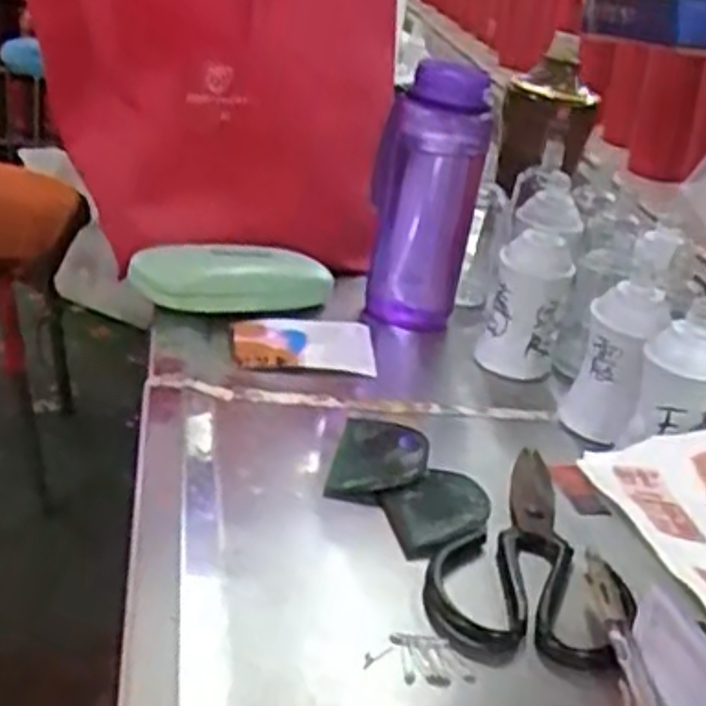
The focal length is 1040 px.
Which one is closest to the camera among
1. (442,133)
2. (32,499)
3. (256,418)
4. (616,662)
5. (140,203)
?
(616,662)

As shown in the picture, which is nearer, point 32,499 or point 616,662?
point 616,662

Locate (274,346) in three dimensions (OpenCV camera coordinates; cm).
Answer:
(-5.3, -0.4, 71.7)

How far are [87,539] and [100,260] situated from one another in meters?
0.667

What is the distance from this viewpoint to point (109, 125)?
0.822m

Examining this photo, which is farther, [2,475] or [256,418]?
[2,475]

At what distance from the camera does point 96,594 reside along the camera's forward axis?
1635 millimetres

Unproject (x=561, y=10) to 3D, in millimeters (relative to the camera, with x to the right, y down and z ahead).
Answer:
(288, -474, 1426)

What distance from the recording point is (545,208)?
2.668 ft

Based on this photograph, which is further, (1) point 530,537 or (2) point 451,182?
(2) point 451,182

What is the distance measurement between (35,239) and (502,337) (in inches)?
32.83

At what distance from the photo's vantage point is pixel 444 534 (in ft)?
1.816

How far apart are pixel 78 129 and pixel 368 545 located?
0.472 metres

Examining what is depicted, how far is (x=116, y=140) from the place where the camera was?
0.824m

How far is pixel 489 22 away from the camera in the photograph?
5.321 ft

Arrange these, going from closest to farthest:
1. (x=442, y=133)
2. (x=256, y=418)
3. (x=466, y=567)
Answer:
(x=466, y=567)
(x=256, y=418)
(x=442, y=133)

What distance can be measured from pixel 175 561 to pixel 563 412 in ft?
0.999

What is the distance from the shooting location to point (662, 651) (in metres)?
0.460

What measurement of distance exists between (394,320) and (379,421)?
16.3 centimetres

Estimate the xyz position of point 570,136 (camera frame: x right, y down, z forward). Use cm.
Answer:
(19.1, -18.9, 90.3)

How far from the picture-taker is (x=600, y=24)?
1.944ft

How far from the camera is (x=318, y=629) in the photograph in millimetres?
486

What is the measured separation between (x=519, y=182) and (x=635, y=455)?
40.0 centimetres
